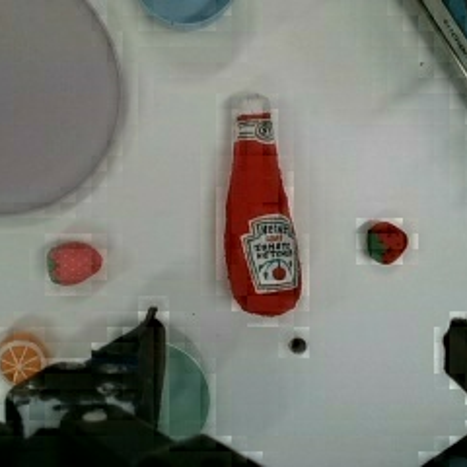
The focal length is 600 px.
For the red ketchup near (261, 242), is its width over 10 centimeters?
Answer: No.
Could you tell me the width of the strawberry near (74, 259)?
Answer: About 4.9 centimeters.
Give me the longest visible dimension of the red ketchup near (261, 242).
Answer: About 19.6 centimeters.
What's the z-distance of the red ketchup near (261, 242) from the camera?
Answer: About 54.1 centimeters.
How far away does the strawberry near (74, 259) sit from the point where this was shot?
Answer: About 57.6 centimeters.
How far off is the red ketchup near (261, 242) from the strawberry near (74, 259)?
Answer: About 17.9 centimeters.
